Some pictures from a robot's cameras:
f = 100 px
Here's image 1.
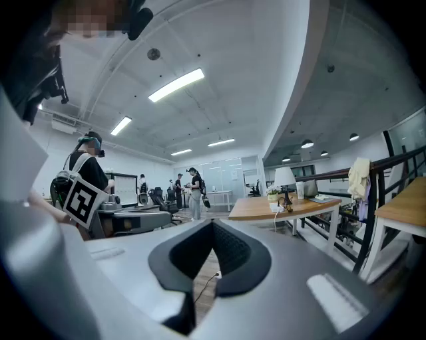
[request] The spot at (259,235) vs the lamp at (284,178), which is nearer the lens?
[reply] the spot at (259,235)
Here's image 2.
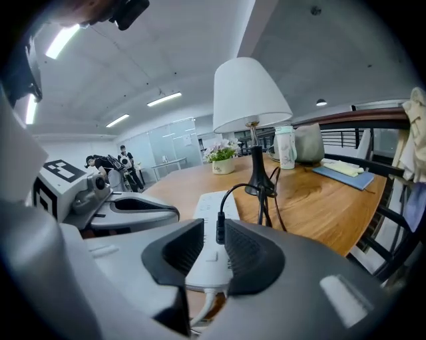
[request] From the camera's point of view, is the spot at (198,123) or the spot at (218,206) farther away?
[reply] the spot at (198,123)
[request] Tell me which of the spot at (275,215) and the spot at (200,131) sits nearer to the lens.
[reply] the spot at (275,215)
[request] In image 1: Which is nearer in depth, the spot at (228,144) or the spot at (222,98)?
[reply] the spot at (222,98)
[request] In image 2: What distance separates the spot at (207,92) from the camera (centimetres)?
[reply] approximately 341cm
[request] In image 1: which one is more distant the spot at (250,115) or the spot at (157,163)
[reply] the spot at (157,163)
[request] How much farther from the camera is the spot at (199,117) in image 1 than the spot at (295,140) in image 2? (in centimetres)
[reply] 334cm
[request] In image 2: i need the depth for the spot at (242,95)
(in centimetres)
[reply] approximately 16cm
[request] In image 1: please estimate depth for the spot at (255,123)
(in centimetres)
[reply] approximately 412cm
